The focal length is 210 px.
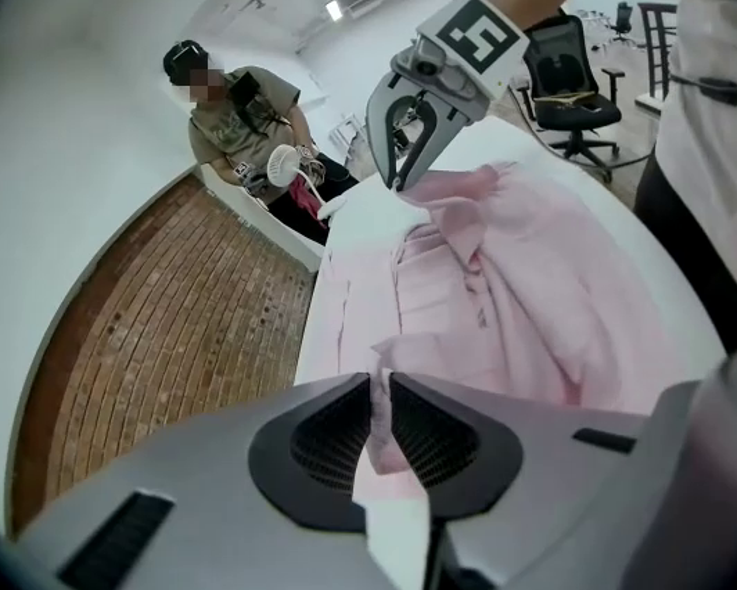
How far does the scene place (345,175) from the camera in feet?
3.075

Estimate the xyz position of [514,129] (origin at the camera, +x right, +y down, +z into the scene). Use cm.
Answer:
(37.0, -41.2, 36.3)

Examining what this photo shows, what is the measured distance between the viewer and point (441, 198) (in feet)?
0.734

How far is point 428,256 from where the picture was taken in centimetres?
32.7

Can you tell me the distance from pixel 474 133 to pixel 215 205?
5.385ft

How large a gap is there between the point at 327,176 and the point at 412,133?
304.1 centimetres

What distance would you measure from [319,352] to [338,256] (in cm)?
22.4

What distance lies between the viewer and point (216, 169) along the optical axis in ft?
2.554

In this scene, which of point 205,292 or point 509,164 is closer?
point 509,164

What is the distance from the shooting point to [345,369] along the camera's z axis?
0.315 m

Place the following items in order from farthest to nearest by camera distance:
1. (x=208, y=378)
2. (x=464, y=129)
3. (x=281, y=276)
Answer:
(x=281, y=276)
(x=208, y=378)
(x=464, y=129)

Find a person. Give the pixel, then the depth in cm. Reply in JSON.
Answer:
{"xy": [245, 112], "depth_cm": 64.3}

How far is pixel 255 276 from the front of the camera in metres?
1.410

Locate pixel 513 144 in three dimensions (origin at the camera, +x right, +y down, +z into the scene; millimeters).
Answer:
(329, -335, 341)

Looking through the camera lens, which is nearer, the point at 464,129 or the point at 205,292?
the point at 464,129

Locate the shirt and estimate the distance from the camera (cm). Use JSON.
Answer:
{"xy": [488, 298], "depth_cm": 22.6}

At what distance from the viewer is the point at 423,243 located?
346 millimetres

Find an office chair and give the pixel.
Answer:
(579, 92)

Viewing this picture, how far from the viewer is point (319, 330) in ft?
1.308

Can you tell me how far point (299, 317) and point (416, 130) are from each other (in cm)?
344.9
